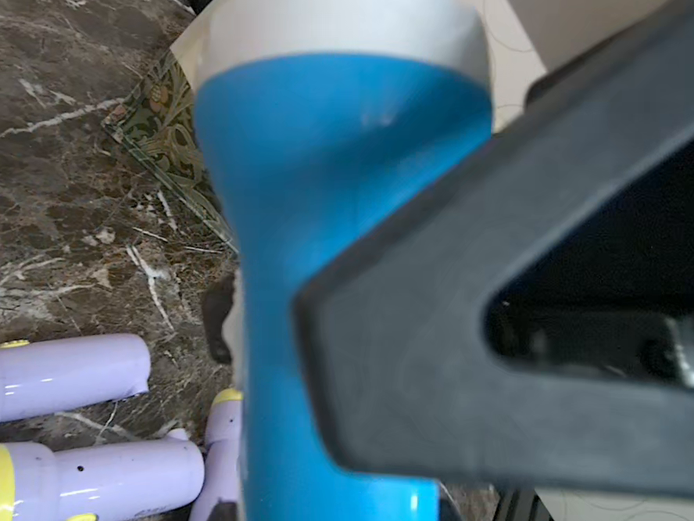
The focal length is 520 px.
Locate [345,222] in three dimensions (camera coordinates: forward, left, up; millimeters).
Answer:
(67, 0, 5)

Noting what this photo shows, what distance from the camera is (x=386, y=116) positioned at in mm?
64

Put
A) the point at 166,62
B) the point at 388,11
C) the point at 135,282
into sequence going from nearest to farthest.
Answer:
1. the point at 388,11
2. the point at 135,282
3. the point at 166,62

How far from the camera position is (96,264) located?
36.7 cm

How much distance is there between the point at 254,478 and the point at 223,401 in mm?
294

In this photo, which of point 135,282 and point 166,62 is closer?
point 135,282

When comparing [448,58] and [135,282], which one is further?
[135,282]

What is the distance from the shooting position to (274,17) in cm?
6.5

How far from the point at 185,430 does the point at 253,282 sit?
1.039 ft

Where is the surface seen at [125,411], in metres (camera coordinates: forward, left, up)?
(0.330, 0.140, -0.088)

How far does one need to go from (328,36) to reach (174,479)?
0.938 feet

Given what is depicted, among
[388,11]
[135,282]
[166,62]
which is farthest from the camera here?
[166,62]

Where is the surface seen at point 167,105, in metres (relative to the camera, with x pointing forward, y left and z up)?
(0.433, 0.153, 0.124)

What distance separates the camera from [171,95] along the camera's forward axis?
1.405 ft

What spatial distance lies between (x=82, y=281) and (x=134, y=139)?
0.153 meters

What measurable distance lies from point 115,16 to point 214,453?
447 mm

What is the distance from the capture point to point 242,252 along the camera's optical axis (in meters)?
0.074

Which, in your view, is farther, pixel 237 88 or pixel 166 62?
pixel 166 62

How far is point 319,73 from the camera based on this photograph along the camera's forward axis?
0.063 metres

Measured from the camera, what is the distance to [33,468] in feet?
0.775

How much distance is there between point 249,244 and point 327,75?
24 mm

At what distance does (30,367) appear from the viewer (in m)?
0.266

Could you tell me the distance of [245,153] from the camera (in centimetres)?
6.8
